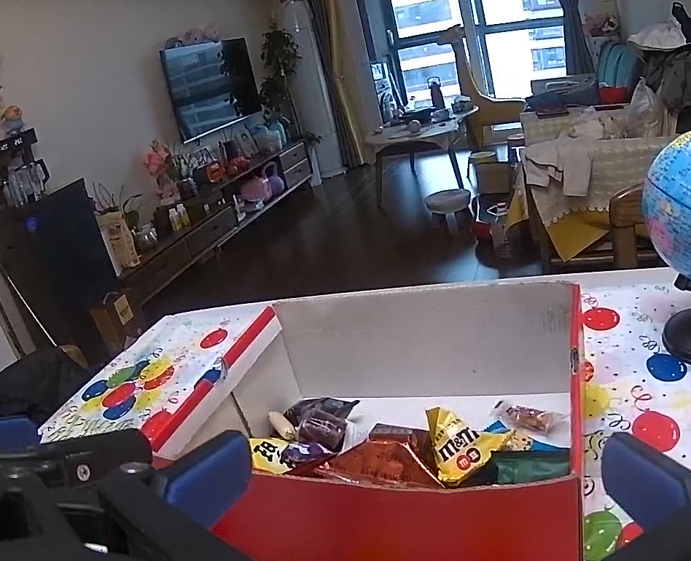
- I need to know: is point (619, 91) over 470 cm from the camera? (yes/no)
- no
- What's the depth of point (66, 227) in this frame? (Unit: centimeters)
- 228.7 cm
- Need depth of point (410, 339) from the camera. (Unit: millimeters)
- 467 mm
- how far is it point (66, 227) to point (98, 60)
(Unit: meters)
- 1.235 m
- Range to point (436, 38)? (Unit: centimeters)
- 465.8 cm
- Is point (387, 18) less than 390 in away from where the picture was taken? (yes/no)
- yes
